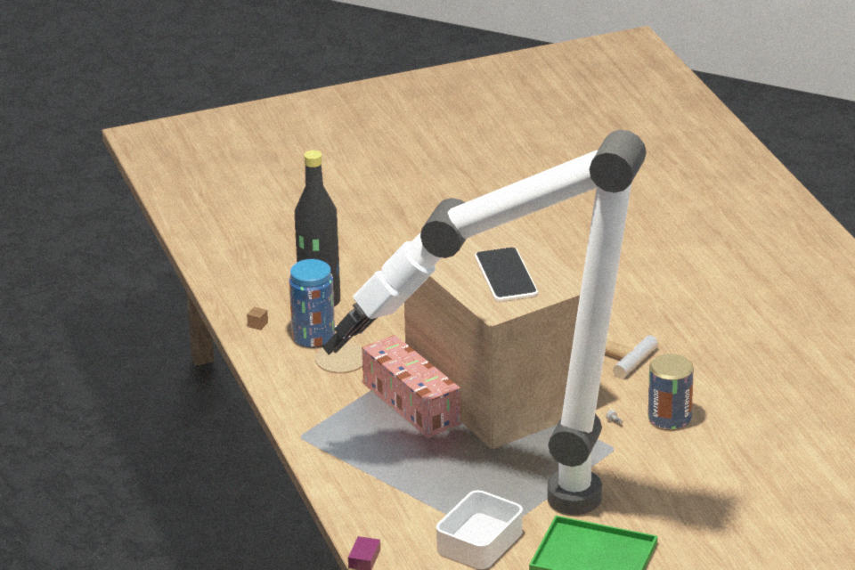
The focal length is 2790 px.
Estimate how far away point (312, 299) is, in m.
4.846
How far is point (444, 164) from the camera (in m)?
5.444
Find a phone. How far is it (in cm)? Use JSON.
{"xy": [506, 274], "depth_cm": 462.3}
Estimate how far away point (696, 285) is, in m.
5.053
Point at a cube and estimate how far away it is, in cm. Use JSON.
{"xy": [257, 318], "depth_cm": 494.5}
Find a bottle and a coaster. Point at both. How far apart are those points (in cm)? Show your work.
Bottle: at (317, 222), depth ≈ 490.9 cm
Coaster: at (340, 360), depth ≈ 486.4 cm
Gap across the image ≈ 24.6 cm
Depth gap = 490.9 - 486.4 = 4.5 cm
Distance = sqrt(gap across the image^2 + depth gap^2) = sqrt(24.6^2 + 4.5^2) = 25.0 cm
